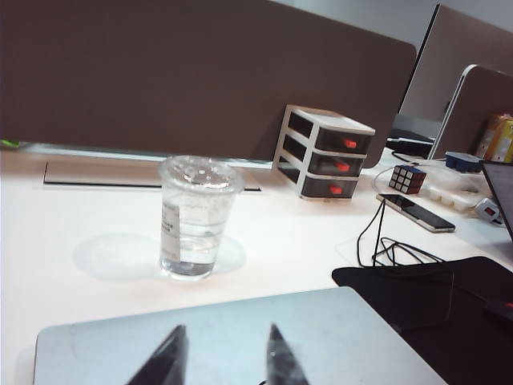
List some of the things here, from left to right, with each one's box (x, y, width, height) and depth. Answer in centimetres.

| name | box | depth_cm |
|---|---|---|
| brown desk divider | [0, 0, 415, 167] | 70.9 |
| silver laptop | [34, 287, 411, 98] | 35.3 |
| clear plastic cup | [159, 156, 85, 125] | 36.1 |
| small drawer organizer | [273, 105, 101, 93] | 70.3 |
| black mouse pad | [332, 257, 181, 128] | 46.1 |
| smartphone | [376, 194, 79, 39] | 78.5 |
| black cable | [380, 237, 65, 28] | 63.2 |
| rubik's cube | [389, 165, 37, 29] | 92.6 |

